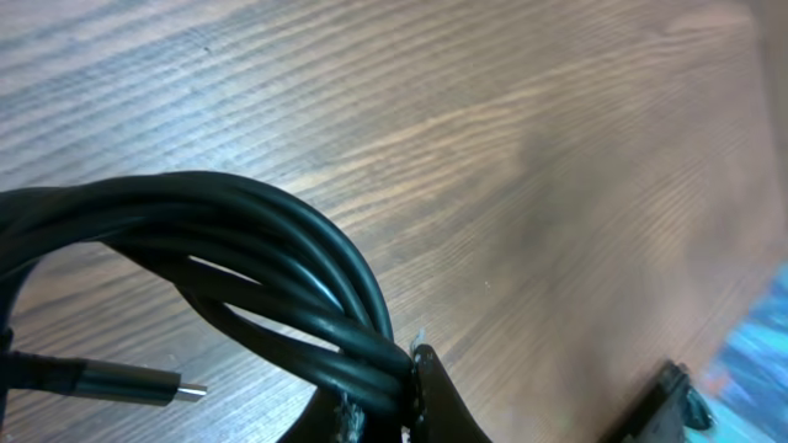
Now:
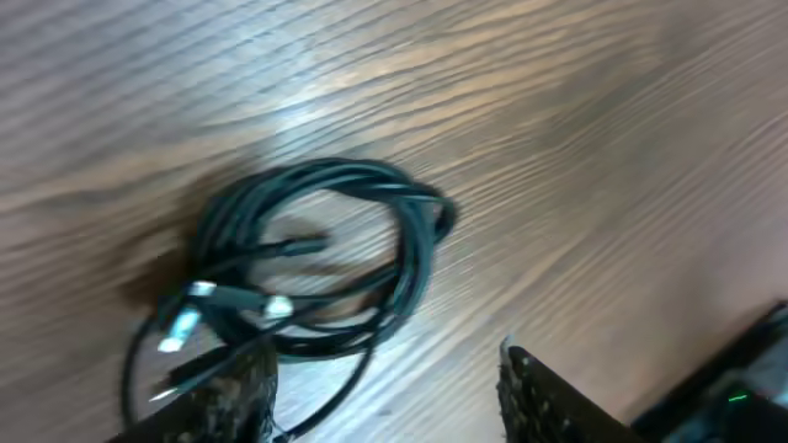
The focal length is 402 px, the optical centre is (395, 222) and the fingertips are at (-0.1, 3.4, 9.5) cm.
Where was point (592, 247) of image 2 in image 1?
[491, 325]
